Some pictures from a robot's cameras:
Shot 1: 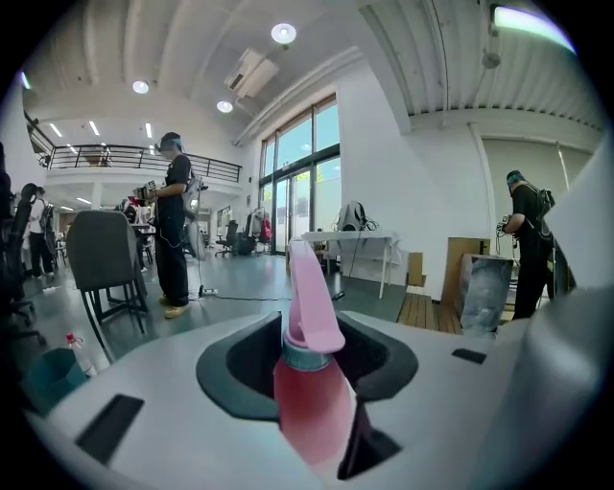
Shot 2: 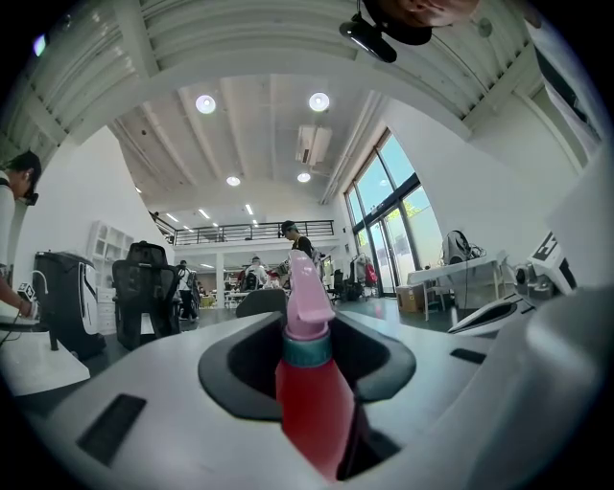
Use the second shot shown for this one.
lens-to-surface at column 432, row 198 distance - 2.10 meters.
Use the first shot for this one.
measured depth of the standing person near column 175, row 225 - 0.93 meters.
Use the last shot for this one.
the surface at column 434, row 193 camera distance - 2.04 meters.
